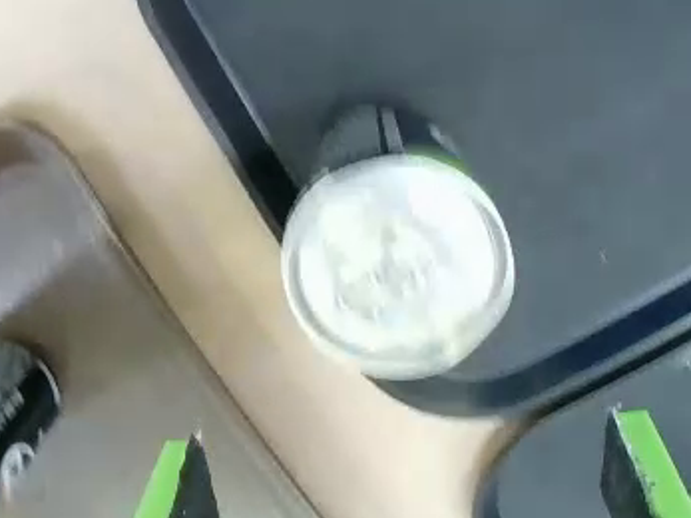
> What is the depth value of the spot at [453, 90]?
26.2 cm
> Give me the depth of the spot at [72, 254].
28.3 cm
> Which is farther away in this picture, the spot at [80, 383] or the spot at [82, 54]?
The spot at [80, 383]
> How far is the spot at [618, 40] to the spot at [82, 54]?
20.6 cm
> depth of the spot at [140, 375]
30.2 cm
